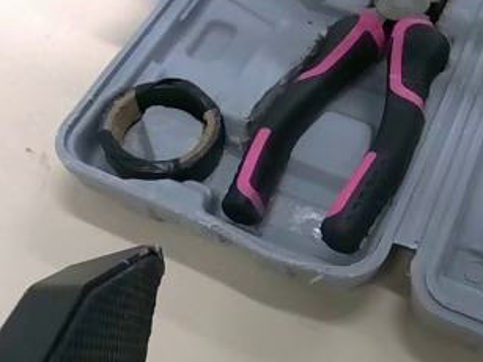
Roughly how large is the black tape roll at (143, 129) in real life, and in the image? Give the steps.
Real size ~ 4.5 cm
Edge pixels: (99, 129), (224, 129)
Size in the image = 224 - 99 = 125 px
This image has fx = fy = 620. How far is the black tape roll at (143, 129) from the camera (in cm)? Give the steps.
Depth = focal length * real size / size in the image = 620 * 4.5 / 125 = 22.3 cm
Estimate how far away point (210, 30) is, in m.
0.256
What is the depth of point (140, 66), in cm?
23.9
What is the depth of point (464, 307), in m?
0.182
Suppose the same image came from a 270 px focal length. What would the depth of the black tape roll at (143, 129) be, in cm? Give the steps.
Depth = focal length * real size / size in the image = 270 * 4.5 / 125 = 9.7 cm
